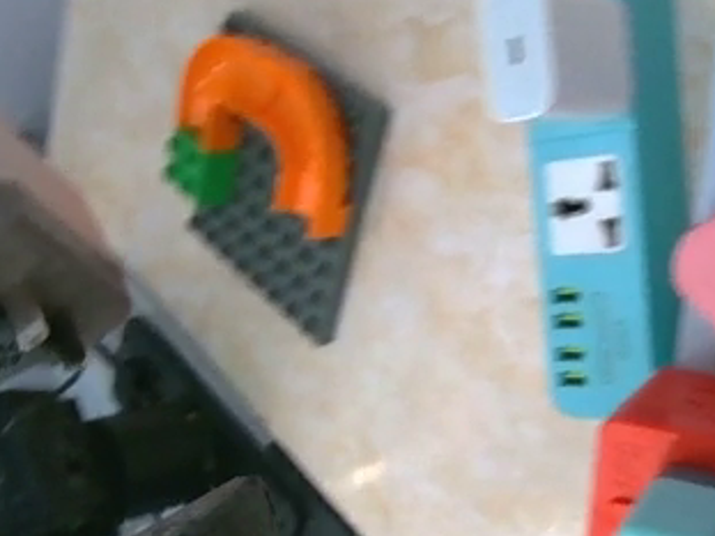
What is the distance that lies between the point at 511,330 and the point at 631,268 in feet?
0.323

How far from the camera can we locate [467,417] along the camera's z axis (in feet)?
1.492

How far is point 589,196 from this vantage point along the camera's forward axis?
1.143 ft

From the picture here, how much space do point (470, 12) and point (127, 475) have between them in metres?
0.313

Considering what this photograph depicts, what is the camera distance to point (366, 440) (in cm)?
51.5

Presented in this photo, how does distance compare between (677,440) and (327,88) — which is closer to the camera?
(677,440)

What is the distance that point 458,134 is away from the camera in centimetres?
44.1

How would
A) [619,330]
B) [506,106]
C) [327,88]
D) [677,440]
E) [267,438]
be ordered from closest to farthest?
[677,440]
[506,106]
[619,330]
[327,88]
[267,438]

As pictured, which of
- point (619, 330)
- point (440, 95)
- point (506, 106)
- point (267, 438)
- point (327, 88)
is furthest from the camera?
point (267, 438)

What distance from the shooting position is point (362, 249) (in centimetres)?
50.3

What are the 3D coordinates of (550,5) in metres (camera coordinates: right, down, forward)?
(0.059, -0.080, 0.305)

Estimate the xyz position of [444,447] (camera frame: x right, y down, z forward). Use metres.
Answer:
(0.041, 0.084, 0.469)

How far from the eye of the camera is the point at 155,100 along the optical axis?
25.23 inches

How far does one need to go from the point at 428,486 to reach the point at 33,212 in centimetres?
30.1

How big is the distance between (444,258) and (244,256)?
145mm

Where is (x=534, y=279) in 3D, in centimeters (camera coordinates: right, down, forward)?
(7.4, 0.4, 41.4)

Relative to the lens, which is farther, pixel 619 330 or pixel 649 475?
pixel 619 330

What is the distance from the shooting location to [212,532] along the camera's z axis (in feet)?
0.414

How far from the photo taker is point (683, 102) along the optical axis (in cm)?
34.8

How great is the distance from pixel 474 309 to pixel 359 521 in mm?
150

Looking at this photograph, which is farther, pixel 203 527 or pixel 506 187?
pixel 506 187

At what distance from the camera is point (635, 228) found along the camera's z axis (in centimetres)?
33.4

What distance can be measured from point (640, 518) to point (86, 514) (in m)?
0.378
